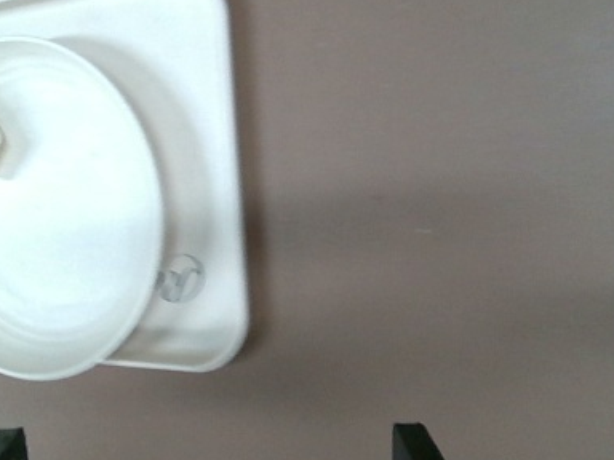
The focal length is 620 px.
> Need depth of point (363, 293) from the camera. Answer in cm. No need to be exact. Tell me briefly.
The depth of point (363, 293) is 31 centimetres.
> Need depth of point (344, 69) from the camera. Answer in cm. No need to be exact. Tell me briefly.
The depth of point (344, 69) is 30 centimetres.
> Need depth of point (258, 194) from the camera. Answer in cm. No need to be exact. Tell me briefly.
The depth of point (258, 194) is 32 centimetres.
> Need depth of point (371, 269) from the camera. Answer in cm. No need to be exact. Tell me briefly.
The depth of point (371, 269) is 31 centimetres.
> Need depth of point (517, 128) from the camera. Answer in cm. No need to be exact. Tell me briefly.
The depth of point (517, 128) is 28 centimetres.
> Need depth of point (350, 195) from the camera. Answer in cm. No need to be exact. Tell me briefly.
The depth of point (350, 195) is 31 centimetres.
